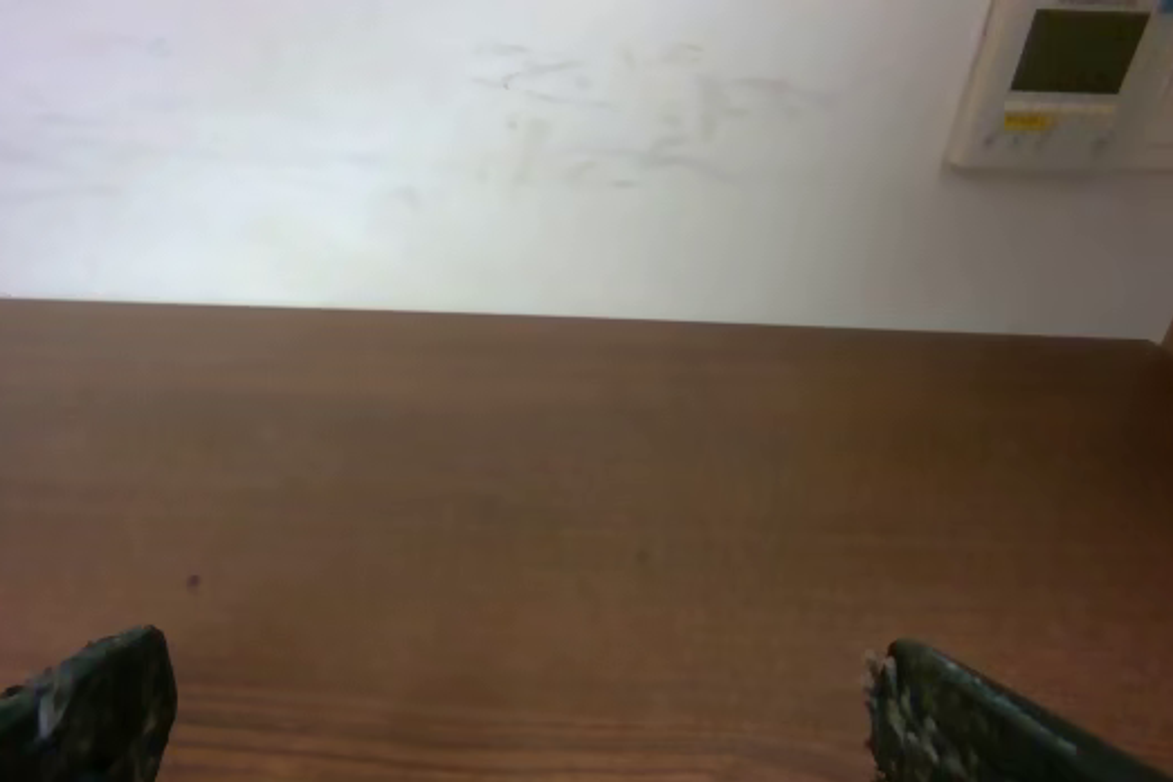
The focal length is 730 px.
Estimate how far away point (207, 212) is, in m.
0.585
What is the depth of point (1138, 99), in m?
0.533
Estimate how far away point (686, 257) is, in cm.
60.3
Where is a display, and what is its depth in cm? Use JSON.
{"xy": [1095, 82], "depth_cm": 52.6}
